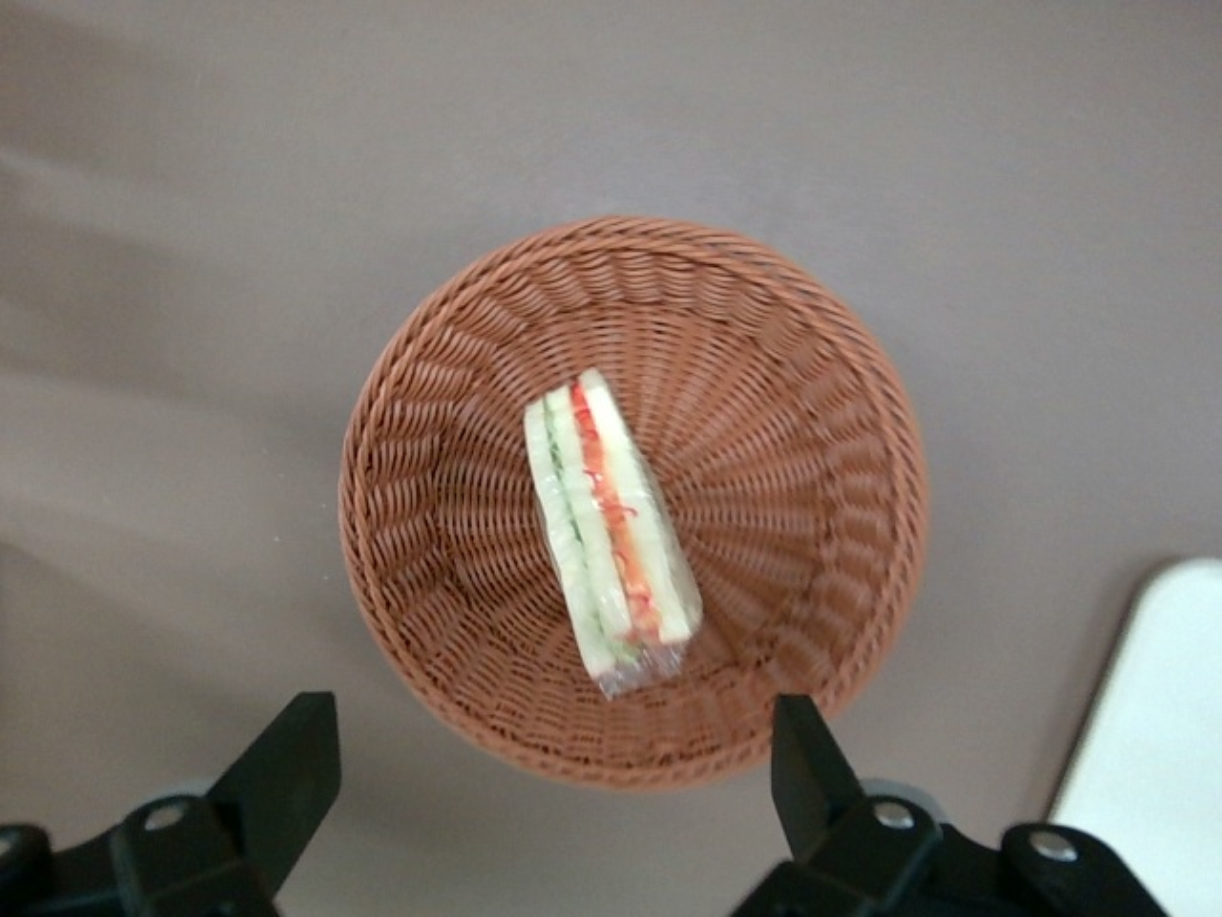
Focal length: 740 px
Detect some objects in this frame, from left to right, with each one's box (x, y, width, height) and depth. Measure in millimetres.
brown wicker basket: [340, 218, 586, 571], 400 mm
wrapped sandwich: [525, 371, 178, 326], 311 mm
white rectangular board: [1050, 560, 172, 357], 440 mm

